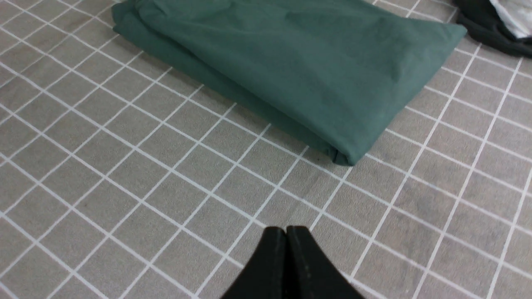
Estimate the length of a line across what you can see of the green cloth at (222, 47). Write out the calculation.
Actual span ≈ 36.9 cm
Opposite edges: (113, 19), (412, 98)
Span in the image = √((412 − 113)² + (98 − 19)²) = 309 px
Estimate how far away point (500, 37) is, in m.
0.433
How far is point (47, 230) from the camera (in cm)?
34.0
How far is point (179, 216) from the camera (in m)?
0.338
